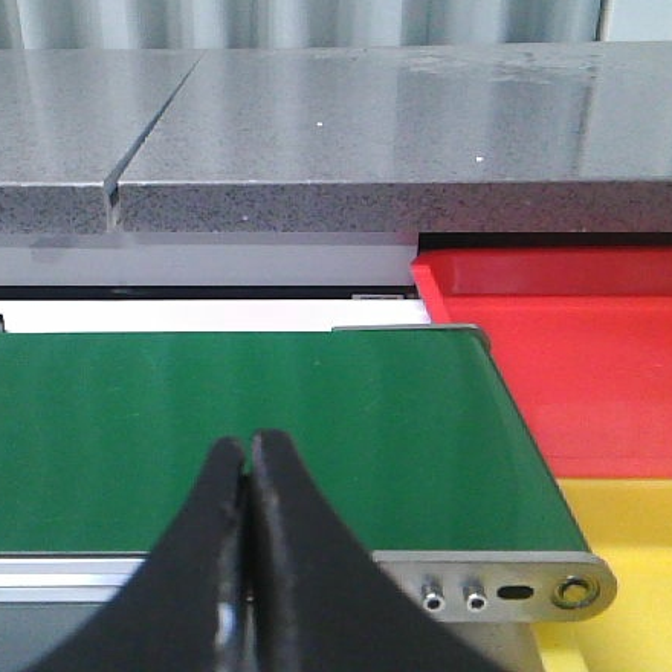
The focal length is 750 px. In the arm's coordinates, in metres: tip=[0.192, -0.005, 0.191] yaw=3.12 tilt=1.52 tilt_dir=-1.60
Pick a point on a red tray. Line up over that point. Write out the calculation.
Red tray: at (613, 339)
Spot straight below the gripper: below the picture
Gap right in the picture ≈ 0.235 m
Gap up in the picture ≈ 0.348 m
Picture right, in the arm's axes = (cos(yaw), sin(yaw)) = (cos(3.12), sin(3.12)) = (-1.000, 0.022)
Picture up, in the arm's axes = (-sin(yaw), cos(yaw)) = (-0.022, -1.000)
Move = gap right × picture right + gap up × picture up = 0.235 × (-1.000, 0.022) + 0.348 × (-0.022, -1.000) = (-0.243, -0.343) m
Target = tip + move = (0.192, -0.005) + (-0.243, -0.343) = (-0.051, -0.348) m
Length of the move = √((-0.243)² + (-0.343)²) = 0.420 m
Already lined up (within 0.02 m)? 0.420 ≥ 0.02, so no
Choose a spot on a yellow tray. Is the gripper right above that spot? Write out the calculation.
Yellow tray: at (665, 535)
Spot straight below the gripper: below the picture
Gap right in the picture ≈ 0.177 m
Gap up in the picture ≈ 0.167 m
Picture right, in the arm's axes = (cos(yaw), sin(yaw)) = (cos(3.12), sin(3.12)) = (-1.000, 0.022)
Picture up, in the arm's axes = (-sin(yaw), cos(yaw)) = (-0.022, -1.000)
Move = gap right × picture right + gap up × picture up = 0.177 × (-1.000, 0.022) + 0.167 × (-0.022, -1.000) = (-0.181, -0.163) m
Target = tip + move = (0.192, -0.005) + (-0.181, -0.163) = (0.011, -0.168) m
Length of the move = √((-0.181)² + (-0.163)²) = 0.244 m
Lined up (within 0.02 m)? 0.244 ≥ 0.02, so no
